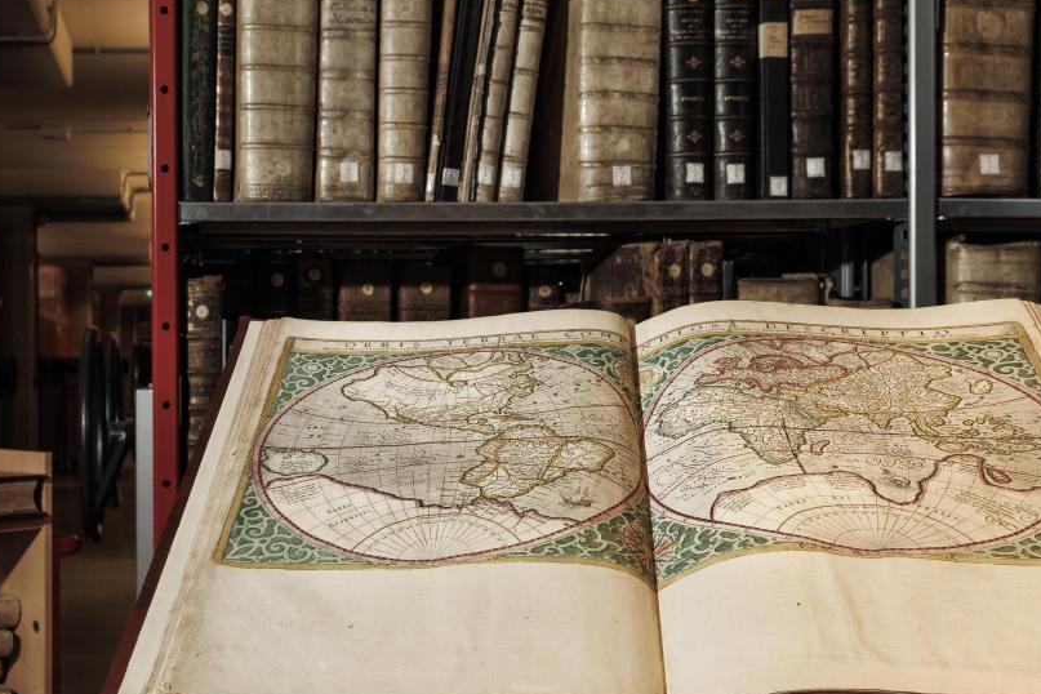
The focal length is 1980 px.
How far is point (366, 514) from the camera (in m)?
1.427
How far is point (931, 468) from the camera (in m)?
1.442
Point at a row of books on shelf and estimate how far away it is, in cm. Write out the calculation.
Pixel: (551, 70)
Edge pixels: (183, 75), (903, 58)
Size in the image = √((903 − 183)² + (75 − 58)²) = 720 px
True size ≈ 79.5 cm
Distance = focal length × true size ÷ size in the image = 1980 × 79.5 ÷ 720 = 218.6 cm
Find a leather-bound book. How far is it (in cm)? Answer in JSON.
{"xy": [888, 44], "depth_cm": 216.7}
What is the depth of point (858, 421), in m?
1.470
